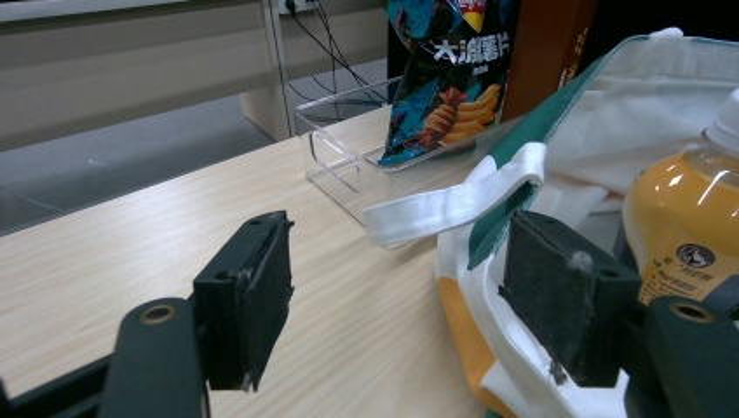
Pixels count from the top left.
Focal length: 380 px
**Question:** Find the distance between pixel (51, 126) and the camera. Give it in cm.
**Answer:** about 120.6 centimetres

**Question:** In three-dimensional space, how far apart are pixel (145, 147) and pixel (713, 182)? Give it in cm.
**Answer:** about 217.0 centimetres

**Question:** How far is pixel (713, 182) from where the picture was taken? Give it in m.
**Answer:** about 0.144 metres

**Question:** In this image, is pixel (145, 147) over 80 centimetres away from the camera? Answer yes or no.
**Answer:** yes

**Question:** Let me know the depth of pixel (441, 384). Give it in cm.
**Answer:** about 22.9 centimetres

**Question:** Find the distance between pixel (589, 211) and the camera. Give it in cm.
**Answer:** about 33.1 centimetres

